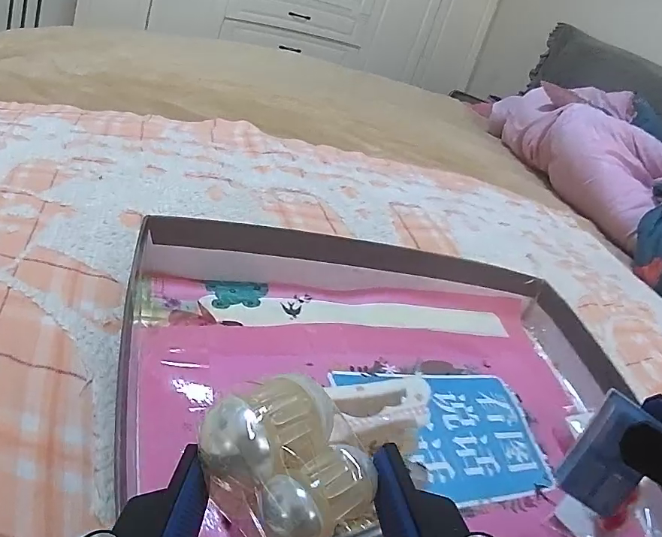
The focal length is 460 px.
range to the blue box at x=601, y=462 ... 149mm.
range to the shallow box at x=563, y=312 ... 325mm.
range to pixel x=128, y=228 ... 280mm.
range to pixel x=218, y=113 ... 563mm.
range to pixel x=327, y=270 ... 285mm.
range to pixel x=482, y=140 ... 1142mm.
